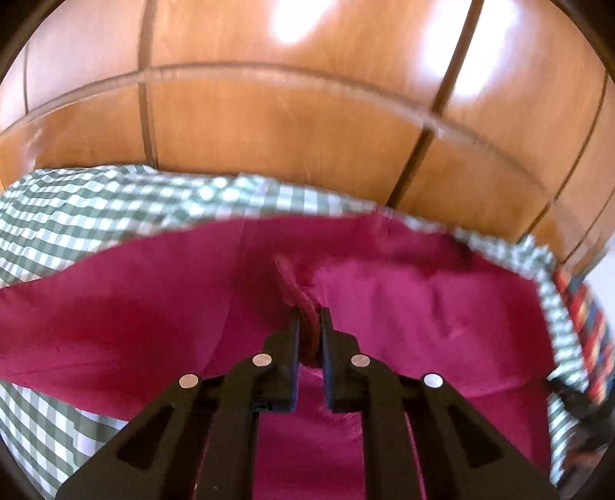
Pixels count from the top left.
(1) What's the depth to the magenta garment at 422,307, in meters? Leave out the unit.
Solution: 0.173
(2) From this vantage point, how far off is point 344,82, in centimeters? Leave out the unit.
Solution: 22.9
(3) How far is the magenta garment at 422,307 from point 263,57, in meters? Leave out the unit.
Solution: 0.313
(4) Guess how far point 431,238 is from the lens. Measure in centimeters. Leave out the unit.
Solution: 26.8
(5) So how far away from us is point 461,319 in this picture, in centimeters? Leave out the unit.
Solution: 17.5
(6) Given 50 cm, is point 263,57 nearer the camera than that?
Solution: yes
